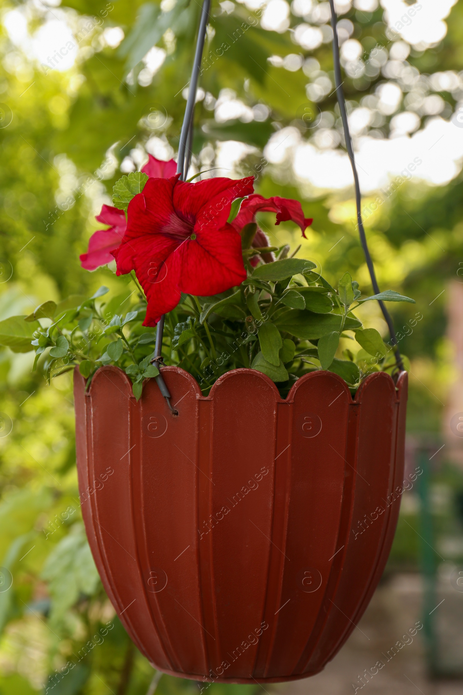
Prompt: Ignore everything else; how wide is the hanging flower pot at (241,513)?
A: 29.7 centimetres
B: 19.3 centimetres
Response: B: 19.3 centimetres

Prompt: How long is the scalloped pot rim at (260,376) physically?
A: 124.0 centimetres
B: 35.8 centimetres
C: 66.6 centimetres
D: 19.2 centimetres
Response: D: 19.2 centimetres

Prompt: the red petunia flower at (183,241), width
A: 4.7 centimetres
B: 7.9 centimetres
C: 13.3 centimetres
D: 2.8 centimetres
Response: B: 7.9 centimetres

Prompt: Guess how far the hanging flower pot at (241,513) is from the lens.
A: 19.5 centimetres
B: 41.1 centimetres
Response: B: 41.1 centimetres

